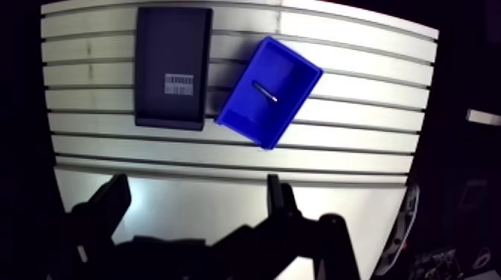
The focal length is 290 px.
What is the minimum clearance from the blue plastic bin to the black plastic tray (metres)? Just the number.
0.03

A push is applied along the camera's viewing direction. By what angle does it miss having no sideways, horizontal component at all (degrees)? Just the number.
22

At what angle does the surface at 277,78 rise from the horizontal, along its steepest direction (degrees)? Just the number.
1

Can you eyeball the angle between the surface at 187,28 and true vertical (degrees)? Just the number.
90

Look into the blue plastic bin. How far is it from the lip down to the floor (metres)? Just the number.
0.07

